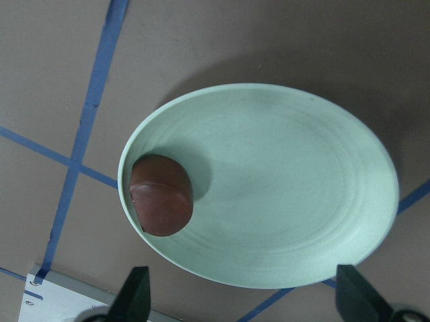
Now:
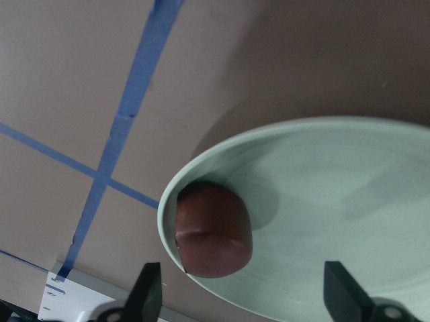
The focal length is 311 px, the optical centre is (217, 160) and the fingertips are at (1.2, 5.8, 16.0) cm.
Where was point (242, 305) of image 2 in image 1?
[198, 273]
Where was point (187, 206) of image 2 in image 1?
[139, 169]
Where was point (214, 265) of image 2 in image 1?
[164, 219]
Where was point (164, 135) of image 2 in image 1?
[121, 119]
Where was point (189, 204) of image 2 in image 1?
[140, 168]
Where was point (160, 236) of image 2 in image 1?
[124, 209]
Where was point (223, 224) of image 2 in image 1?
[167, 179]
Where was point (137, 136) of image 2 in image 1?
[100, 123]
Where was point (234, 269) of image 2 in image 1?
[182, 223]
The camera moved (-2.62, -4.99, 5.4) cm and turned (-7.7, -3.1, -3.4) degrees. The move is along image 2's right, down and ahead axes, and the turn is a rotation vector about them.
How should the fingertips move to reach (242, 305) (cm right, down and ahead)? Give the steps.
Match in image 1: (198, 273)
Lens distortion: small
Without the rotation = (198, 273) rotated by (7.7, 3.1, 3.4) degrees = (210, 227)
Parallax in y = 227 - 305 = -78 px
Pixels from centre = 227 - 160 = 67 px
Depth = (focal length * move down - pixels from centre * move ahead) / parallax = (311 * (-4.99) - 67 * 5.4) / (-78) = (-1551.89 - 361.8) / (-78) = -1913.69 / (-78) = 24.5 cm
Right of the camera = (x - centre x) * depth / focal length = (242 - 217) * 24.5 / 311 = 2.0 cm
Down from the camera = (y - centre y) * depth / focal length = (305 - 160) * 24.5 / 311 = 11.4 cm
Offset = (right, down, depth) - fingertips = (2.0, 11.4, 24.5) - (1.2, 5.8, 16.0) = (0.8, 5.6, 8.5) cm
Between the fingers? no
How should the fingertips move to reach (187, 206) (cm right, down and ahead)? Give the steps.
Match in image 1: (139, 169)
Lens distortion: small
Without the rotation = (139, 169) rotated by (7.7, 3.1, 3.4) degrees = (157, 123)
Parallax in y = 123 - 206 = -83 px
Pixels from centre = 123 - 160 = -37 px
Depth = (focal length * move down - pixels from centre * move ahead) / parallax = (311 * (-4.99) - (-37) * 5.4) / (-83) = (-1551.89 - (-199.8)) / (-83) = -1352.09 / (-83) = 16.3 cm
Right of the camera = (x - centre x) * depth / focal length = (187 - 217) * 16.3 / 311 = -1.6 cm
Down from the camera = (y - centre y) * depth / focal length = (206 - 160) * 16.3 / 311 = 2.4 cm
Offset = (right, down, depth) - fingertips = (-1.6, 2.4, 16.3) - (1.2, 5.8, 16.0) = (-2.8, -3.4, 0.3) cm
Between the fingers? no
